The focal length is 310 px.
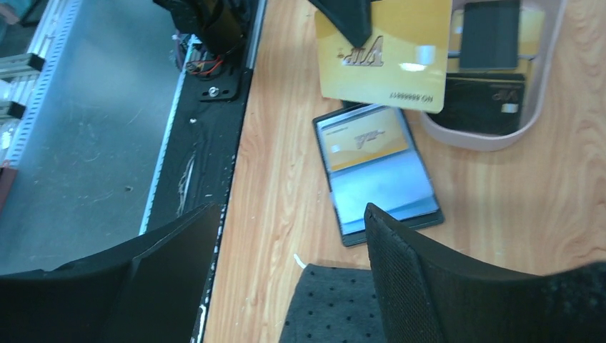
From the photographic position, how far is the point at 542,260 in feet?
0.87

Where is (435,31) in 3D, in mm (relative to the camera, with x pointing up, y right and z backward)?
(66, 64, -144)

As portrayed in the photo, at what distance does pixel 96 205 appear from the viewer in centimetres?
46.4

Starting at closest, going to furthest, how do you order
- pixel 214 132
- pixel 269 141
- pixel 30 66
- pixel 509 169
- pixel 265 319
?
1. pixel 509 169
2. pixel 265 319
3. pixel 269 141
4. pixel 214 132
5. pixel 30 66

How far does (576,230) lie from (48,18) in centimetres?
100.4

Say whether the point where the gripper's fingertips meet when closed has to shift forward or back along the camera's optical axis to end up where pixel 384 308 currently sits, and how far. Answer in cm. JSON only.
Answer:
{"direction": "back", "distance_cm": 3.7}

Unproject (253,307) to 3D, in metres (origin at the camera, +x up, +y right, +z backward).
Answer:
(-0.153, -0.052, -0.339)

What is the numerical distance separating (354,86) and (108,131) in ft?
1.56

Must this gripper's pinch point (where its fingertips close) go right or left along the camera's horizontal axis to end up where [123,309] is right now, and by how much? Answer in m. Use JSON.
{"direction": "left", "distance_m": 0.036}

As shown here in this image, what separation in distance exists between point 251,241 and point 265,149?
0.12 m

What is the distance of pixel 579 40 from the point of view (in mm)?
310

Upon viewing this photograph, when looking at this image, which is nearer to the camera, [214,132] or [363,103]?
[363,103]

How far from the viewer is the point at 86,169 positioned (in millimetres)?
496

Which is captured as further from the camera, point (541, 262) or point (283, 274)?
point (283, 274)

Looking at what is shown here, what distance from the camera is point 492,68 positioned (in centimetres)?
31.3

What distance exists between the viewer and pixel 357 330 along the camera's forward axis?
284 mm

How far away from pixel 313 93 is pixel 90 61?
475 millimetres

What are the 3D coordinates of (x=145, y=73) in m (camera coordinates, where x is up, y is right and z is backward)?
(0.163, -0.264, -0.520)

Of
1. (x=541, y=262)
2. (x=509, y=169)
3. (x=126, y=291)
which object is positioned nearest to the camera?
(x=126, y=291)

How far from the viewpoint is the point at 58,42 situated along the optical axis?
0.65 metres

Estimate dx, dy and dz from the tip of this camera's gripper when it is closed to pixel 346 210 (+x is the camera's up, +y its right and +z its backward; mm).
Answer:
(-23, 54, -170)

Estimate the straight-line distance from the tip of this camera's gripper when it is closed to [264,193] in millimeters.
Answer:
232

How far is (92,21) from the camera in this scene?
629 millimetres

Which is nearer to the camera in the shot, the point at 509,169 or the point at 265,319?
the point at 509,169

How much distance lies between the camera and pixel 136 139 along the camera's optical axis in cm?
47.7

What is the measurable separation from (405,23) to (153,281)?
15.5 cm

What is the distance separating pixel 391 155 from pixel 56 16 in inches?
31.83
